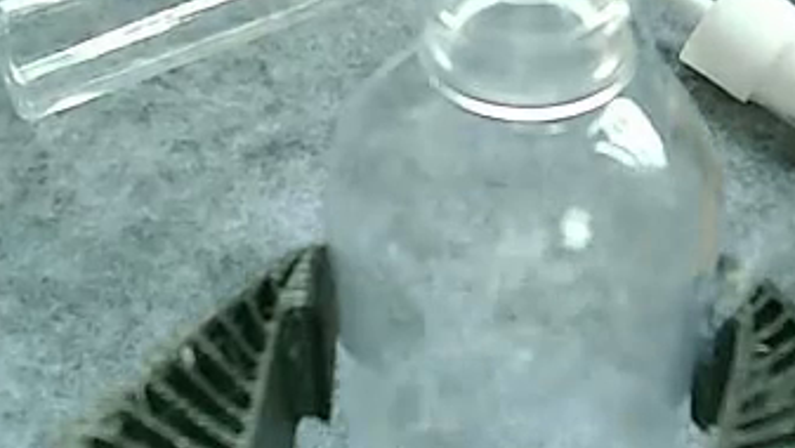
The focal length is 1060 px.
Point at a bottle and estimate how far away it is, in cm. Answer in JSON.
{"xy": [522, 196], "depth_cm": 10.4}
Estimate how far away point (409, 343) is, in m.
0.114
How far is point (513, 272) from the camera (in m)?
0.106
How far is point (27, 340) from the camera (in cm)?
18.6
